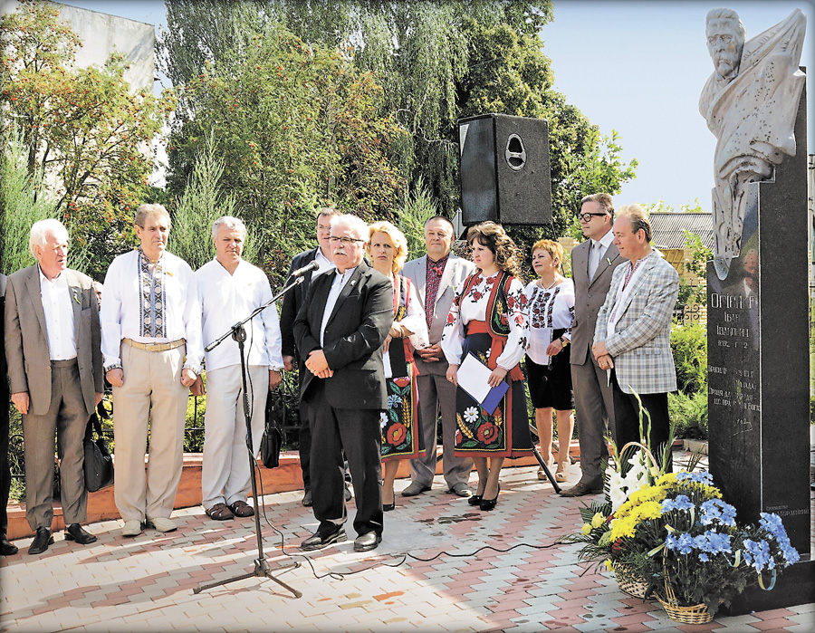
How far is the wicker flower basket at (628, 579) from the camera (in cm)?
425.8
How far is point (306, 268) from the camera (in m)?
4.90
